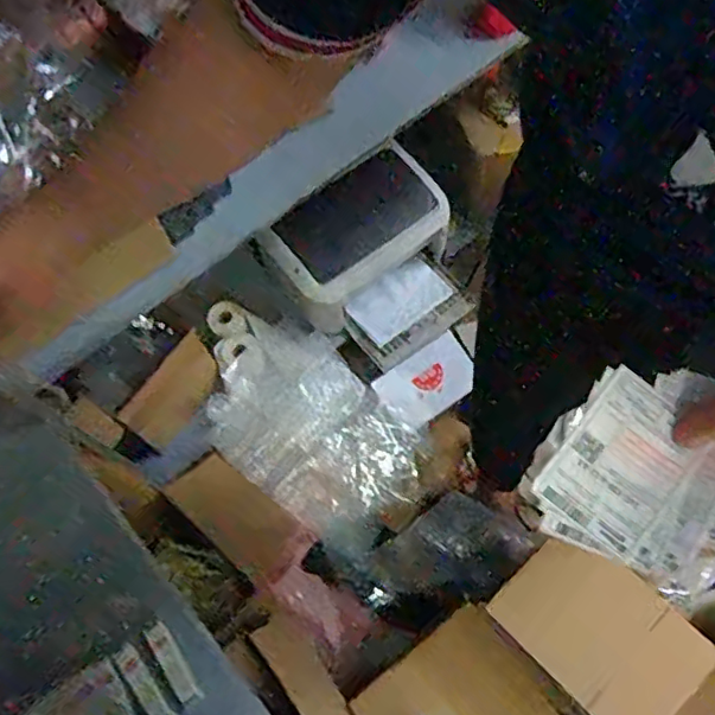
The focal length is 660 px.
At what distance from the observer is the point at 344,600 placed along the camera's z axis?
3.959ft

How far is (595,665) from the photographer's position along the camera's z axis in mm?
956

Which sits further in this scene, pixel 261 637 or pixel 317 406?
pixel 317 406

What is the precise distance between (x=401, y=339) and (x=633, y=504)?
3.433 ft

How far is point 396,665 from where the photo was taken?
3.665 ft

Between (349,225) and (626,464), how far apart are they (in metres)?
0.988

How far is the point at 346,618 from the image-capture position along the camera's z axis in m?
1.188

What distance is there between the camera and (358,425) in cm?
134.1

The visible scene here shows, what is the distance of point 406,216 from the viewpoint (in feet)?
4.413

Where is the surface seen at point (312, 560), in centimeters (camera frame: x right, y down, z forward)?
(-8.3, 38.3, 125.5)

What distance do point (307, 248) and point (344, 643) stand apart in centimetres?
72.6

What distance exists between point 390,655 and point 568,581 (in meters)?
0.341

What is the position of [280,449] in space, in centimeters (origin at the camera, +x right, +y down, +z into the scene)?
(-15.0, 18.4, 132.9)

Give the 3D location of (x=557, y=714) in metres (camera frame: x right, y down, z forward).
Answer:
(0.336, 0.602, 1.072)

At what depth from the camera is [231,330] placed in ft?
4.461

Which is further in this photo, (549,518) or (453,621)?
(453,621)

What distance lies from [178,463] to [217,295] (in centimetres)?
33.4

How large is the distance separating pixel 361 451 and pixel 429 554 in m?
0.243

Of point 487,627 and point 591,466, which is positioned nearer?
point 591,466

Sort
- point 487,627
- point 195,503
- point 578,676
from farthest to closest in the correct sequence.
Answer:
point 195,503, point 487,627, point 578,676

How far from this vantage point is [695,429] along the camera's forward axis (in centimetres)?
39.9

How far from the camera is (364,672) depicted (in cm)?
112.2

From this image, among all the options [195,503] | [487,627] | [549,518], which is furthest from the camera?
[195,503]
